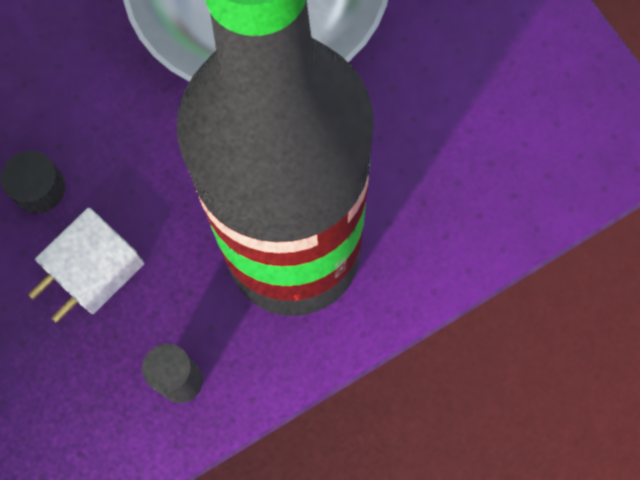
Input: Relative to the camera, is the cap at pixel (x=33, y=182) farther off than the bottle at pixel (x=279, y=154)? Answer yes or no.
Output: yes
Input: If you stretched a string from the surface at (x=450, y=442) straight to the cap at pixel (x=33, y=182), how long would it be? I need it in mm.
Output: 836 mm
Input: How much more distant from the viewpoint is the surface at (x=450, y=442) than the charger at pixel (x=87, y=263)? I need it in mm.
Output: 729 mm
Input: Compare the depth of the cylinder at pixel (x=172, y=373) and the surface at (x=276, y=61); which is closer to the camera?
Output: the surface at (x=276, y=61)
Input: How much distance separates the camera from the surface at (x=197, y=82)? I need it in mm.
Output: 352 mm
